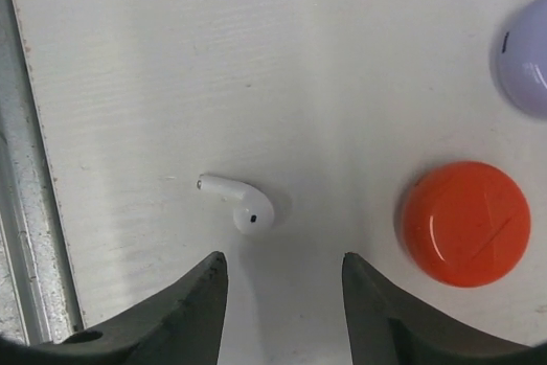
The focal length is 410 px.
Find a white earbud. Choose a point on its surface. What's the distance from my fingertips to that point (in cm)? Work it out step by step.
Where the fingertips would meet: pixel (285, 261), depth ≈ 14.9 cm
White earbud: pixel (253, 210), depth ≈ 16.1 cm
Ahead = object depth - fingertip depth = 16.1 - 14.9 = 1.2 cm
Right of the fingertips ≈ -1.3 cm
Down from the fingertips ≈ -1.9 cm
Total distance = √(ahead² + right² + down²) = √(1.2² + (-1.3)² + (-1.9)²) = 2.6 cm
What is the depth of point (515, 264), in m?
0.153
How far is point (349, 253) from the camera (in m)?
0.153
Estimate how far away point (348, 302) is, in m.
0.136
